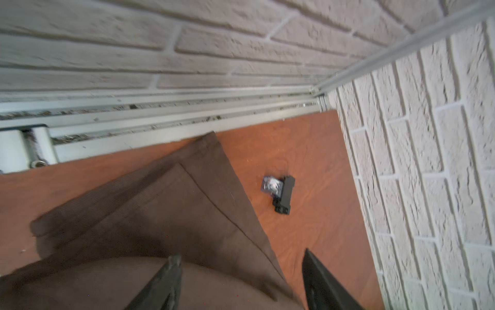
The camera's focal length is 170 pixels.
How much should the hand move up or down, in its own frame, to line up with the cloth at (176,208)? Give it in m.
0.068 m down

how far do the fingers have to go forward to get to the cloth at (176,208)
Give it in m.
0.111 m

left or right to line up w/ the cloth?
left

